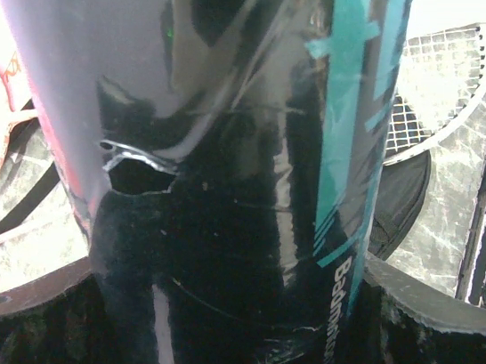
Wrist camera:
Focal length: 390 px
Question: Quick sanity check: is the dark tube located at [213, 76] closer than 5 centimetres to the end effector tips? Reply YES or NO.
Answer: NO

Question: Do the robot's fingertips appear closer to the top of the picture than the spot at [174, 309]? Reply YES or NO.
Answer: YES

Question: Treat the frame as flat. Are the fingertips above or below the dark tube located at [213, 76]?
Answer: below

